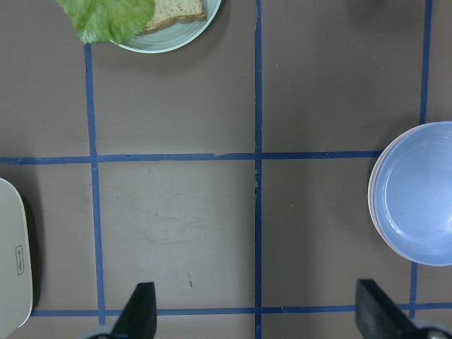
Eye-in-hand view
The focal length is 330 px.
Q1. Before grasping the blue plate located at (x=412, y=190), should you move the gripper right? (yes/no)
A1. Yes

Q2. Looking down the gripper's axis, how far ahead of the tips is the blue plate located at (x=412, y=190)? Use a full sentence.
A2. Ignoring sideways offset, the blue plate located at (x=412, y=190) is ahead of the fingertips along the gripper's pointing direction by 326 millimetres.

